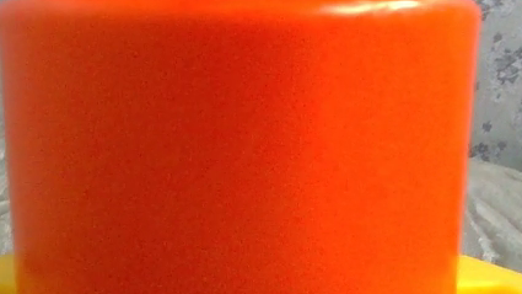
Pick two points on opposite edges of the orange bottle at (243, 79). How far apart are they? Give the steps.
Actual span ≈ 5.2 cm
Opposite edges: (3, 79), (472, 79)
Span in pixels = 472 - 3 = 469 px
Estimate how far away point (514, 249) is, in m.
0.41
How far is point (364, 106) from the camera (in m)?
0.05
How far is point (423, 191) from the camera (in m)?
0.05
